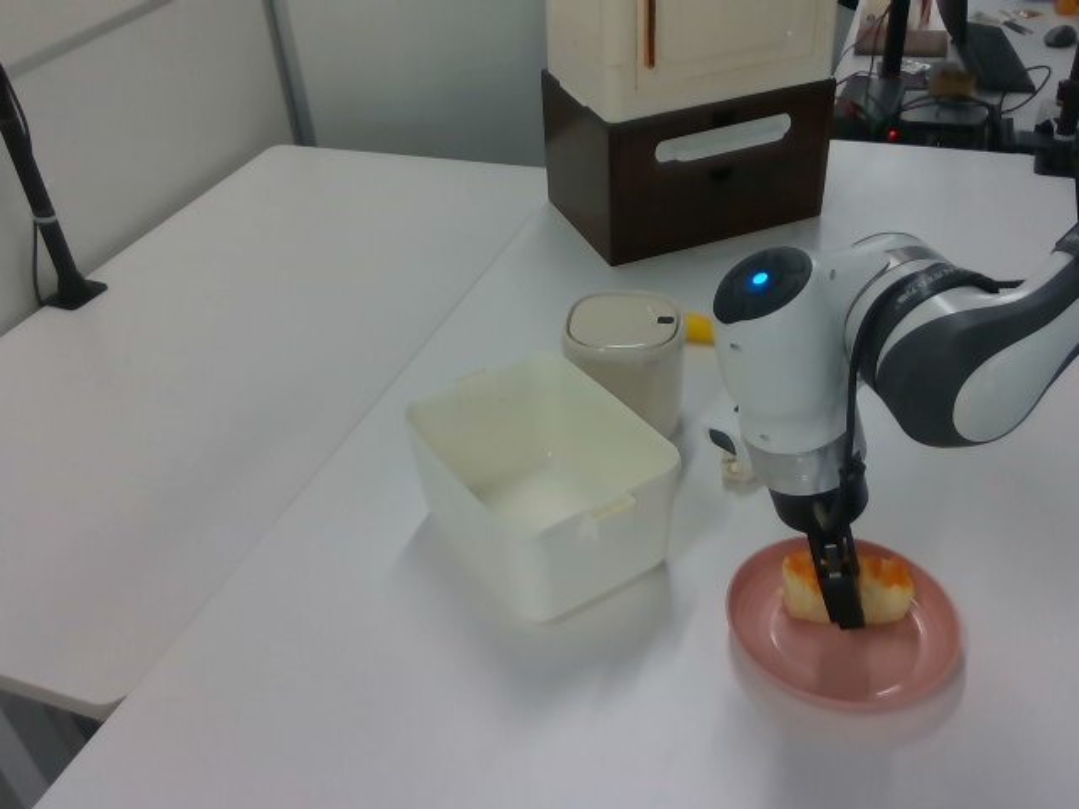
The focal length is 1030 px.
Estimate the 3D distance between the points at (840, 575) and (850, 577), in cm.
0.8
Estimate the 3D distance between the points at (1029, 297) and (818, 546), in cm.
27.0
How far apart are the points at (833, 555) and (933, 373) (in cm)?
22.8
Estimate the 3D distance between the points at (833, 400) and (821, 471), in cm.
6.0
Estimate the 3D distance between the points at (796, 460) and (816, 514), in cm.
7.1
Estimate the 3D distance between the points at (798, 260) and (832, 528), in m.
0.233
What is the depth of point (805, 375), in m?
0.696
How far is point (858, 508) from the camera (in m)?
0.805
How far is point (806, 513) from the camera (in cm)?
79.6
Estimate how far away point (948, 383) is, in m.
0.631
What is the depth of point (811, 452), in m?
0.741
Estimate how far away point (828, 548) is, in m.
0.822
